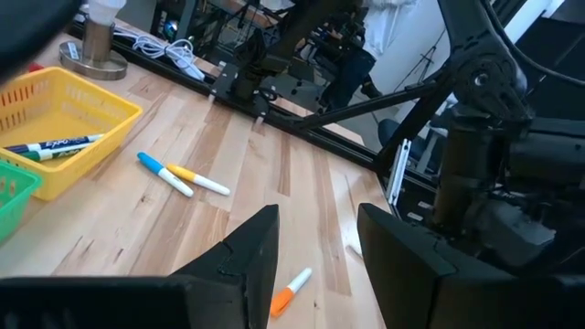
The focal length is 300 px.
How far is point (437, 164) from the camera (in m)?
1.882
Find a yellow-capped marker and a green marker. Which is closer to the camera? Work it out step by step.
Yellow-capped marker: pixel (181, 173), depth ≈ 38.7 cm
Green marker: pixel (43, 154), depth ≈ 31.0 cm
Depths: 31.0 < 38.7
Closer to the camera: green marker
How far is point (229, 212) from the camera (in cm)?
39.0
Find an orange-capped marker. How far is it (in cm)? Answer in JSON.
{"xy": [281, 301], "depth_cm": 31.6}
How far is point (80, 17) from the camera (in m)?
0.557
